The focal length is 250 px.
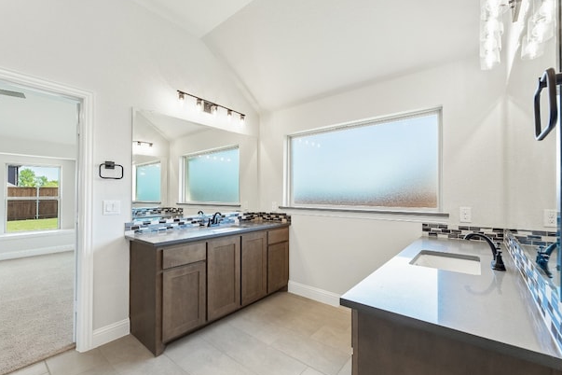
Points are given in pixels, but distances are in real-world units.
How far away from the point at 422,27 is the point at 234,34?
72.2 inches

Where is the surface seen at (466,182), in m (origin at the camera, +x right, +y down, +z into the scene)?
(1.58, -0.04, 2.07)

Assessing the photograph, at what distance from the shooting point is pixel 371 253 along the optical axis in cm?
256

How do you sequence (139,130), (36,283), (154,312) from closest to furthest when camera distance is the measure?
(154,312) < (139,130) < (36,283)

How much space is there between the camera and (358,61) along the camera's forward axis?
8.01 ft

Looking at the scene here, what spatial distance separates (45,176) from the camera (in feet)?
17.8

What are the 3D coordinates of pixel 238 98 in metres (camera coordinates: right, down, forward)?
(-0.57, -1.19, 3.35)

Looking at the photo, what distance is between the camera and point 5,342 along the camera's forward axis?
2.11 m

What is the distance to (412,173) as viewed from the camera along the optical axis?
246 centimetres

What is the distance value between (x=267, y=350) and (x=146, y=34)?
10.1ft

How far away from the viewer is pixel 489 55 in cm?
152

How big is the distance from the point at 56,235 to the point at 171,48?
510cm

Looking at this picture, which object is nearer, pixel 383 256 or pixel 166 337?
pixel 166 337

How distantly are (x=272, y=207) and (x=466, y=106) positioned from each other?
2360mm

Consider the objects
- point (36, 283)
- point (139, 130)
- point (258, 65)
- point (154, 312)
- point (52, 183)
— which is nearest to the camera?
point (154, 312)

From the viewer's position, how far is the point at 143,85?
2450 millimetres

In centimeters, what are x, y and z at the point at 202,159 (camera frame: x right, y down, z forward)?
(-99, -36, 319)

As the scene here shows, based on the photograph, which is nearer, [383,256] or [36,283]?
[383,256]

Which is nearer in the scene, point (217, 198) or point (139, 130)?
point (139, 130)

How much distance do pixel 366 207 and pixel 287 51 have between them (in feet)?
6.15

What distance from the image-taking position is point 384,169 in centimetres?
263

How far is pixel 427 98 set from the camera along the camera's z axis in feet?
7.51

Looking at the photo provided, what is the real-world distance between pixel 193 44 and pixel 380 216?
2.79m
